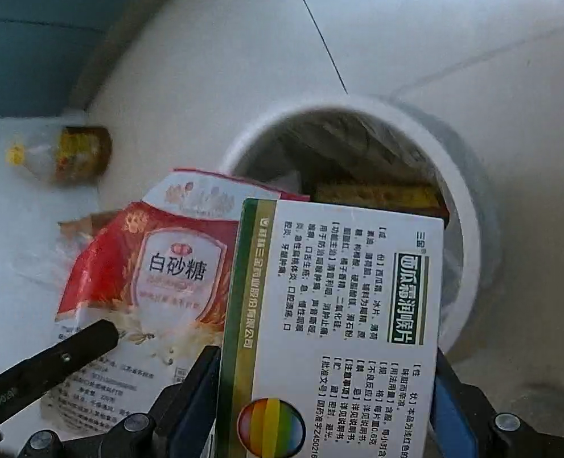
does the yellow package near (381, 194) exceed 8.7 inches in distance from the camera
yes
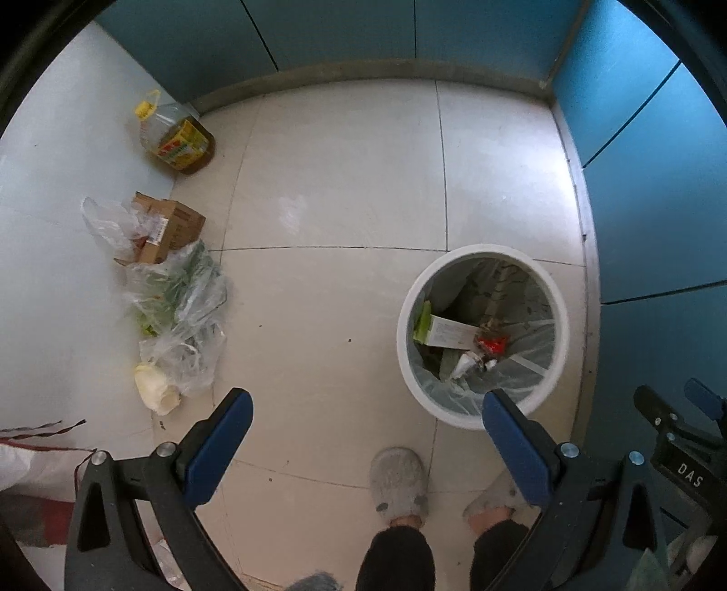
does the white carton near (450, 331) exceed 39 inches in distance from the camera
no
